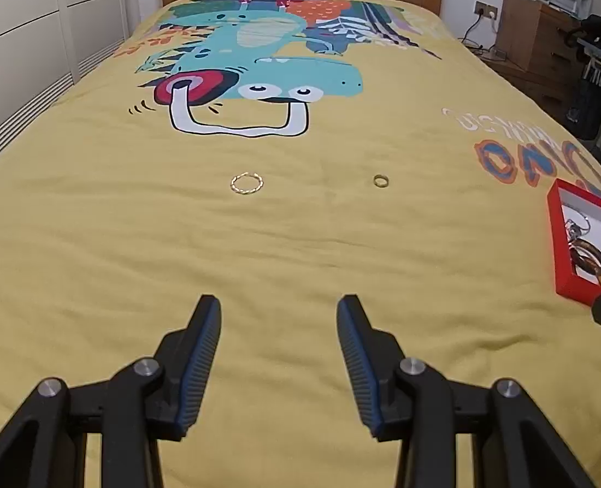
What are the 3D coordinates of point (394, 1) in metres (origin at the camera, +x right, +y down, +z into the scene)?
(0.469, -1.124, 1.236)

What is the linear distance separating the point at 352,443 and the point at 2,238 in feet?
1.645

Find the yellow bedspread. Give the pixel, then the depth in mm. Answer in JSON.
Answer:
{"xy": [284, 257], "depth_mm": 339}

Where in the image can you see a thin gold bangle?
(246, 183)

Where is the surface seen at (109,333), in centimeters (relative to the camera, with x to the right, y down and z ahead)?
(-17.7, 8.8, 27.1)

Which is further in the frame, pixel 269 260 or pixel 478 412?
pixel 269 260

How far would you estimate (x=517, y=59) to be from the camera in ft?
4.562

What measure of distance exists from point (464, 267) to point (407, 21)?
1.273m

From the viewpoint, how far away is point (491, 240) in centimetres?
36.1

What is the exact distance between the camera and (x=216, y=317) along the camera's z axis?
0.113 m

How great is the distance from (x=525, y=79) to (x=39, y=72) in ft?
7.585

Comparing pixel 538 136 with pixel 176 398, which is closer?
pixel 176 398

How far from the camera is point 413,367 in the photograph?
0.078m

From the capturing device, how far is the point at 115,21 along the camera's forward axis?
1.318 meters

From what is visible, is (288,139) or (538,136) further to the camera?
(538,136)

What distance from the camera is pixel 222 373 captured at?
0.850 ft

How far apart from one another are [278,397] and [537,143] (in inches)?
25.85

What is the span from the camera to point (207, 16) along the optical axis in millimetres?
1107

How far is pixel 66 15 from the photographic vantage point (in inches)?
35.46

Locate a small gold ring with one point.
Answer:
(380, 180)
